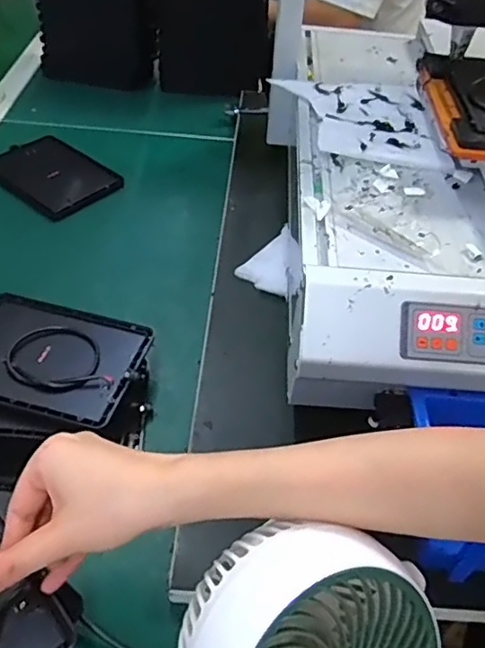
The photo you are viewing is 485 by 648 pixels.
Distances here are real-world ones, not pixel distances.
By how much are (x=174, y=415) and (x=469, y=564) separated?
275 mm

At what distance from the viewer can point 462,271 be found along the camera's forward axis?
460 mm

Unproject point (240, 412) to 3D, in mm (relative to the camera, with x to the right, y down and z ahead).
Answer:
(-1, 79, 541)

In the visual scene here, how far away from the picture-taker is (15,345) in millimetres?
537

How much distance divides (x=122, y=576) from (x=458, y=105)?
509 mm

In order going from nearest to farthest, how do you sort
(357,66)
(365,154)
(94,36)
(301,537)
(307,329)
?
(301,537), (307,329), (365,154), (357,66), (94,36)

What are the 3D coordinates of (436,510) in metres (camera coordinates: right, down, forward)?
(0.107, 0.102, 0.327)

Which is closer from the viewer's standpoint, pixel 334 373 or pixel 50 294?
pixel 334 373

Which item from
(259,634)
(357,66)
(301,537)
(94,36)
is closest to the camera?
(259,634)

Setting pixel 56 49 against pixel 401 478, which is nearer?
pixel 401 478

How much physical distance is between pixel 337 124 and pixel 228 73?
1.592 feet

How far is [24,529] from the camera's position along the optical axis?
1.207 feet

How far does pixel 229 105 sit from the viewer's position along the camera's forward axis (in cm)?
96.1

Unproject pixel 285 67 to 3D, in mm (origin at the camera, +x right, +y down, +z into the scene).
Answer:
(56, -331, 723)

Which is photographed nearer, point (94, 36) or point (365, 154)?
point (365, 154)

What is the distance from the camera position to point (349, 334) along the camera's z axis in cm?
43.7

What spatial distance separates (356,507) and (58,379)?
0.293 m

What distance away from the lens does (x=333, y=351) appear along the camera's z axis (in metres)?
0.437

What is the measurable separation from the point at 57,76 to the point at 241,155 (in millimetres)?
432

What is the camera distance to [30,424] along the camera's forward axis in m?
0.495

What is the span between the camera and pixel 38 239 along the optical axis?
0.735 metres

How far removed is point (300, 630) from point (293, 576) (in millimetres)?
24

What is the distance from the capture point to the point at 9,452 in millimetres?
483
